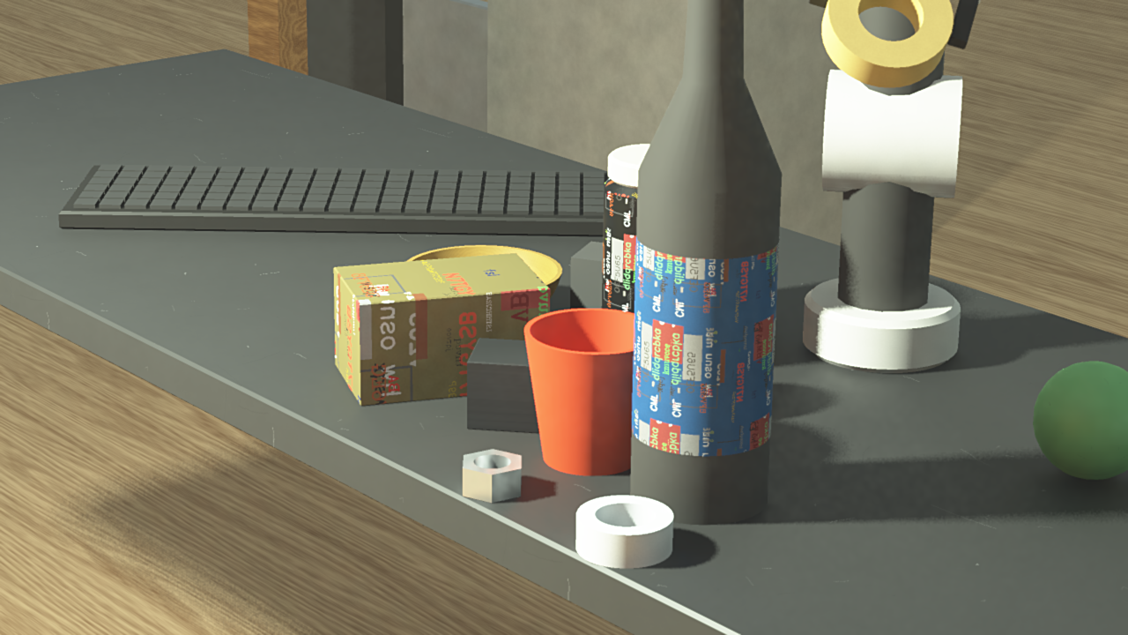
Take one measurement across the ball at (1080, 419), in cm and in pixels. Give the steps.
Real size ≈ 6.4 cm
Edges: (1080, 362), (1080, 477)
Size in the image = 477 - 362 = 115 px
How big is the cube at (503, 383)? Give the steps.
Real size ≈ 5.5 cm
Edges: (503, 339), (503, 430)
Size in the image = 430 - 339 = 91 px
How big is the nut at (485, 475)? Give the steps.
Real size ≈ 3.1 cm
Edges: (462, 475), (520, 476)
Size in the image = sqrt((520 - 462)^2 + (476 - 475)^2) = 58 px
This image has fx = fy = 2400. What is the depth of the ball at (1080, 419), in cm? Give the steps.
Depth = focal length * real size / size in the image = 2400 * 6.4 / 115 = 133.6 cm
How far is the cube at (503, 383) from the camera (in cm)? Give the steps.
Depth = focal length * real size / size in the image = 2400 * 5.5 / 91 = 145.1 cm
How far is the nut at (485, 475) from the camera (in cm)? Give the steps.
Depth = focal length * real size / size in the image = 2400 * 3.1 / 58 = 128.3 cm
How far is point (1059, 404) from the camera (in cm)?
133.3
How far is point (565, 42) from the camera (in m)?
3.771
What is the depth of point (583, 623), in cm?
277.5
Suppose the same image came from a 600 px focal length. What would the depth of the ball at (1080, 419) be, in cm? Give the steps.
Depth = focal length * real size / size in the image = 600 * 6.4 / 115 = 33.4 cm
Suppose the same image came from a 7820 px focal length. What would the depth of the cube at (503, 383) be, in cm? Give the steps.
Depth = focal length * real size / size in the image = 7820 * 5.5 / 91 = 472.6 cm
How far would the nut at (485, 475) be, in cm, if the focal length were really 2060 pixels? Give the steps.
Depth = focal length * real size / size in the image = 2060 * 3.1 / 58 = 110.1 cm
